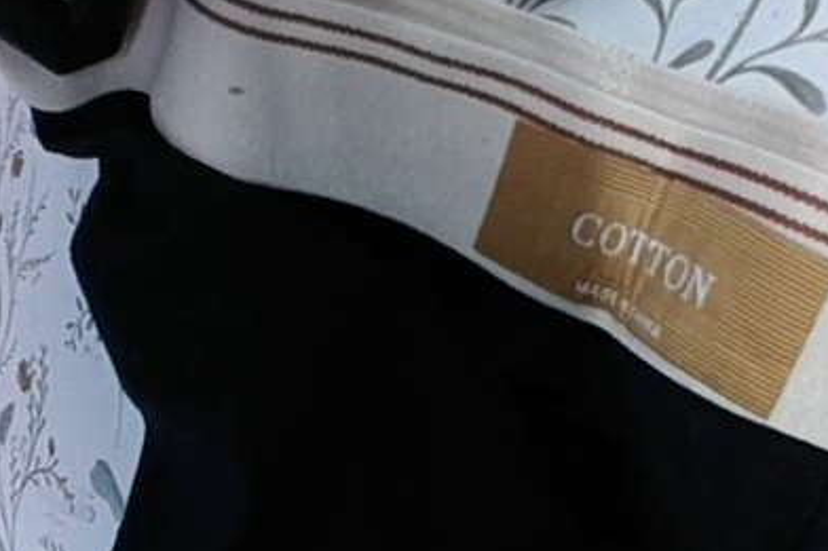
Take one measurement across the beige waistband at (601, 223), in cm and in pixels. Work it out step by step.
True size ≈ 4.0 cm
Endpoints: (565, 310), (665, 71)
Size in the image = √((665 − 565)² + (310 − 71)²) = 259 px
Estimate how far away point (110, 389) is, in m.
0.184
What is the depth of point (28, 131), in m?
0.229
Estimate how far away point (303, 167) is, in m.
0.121
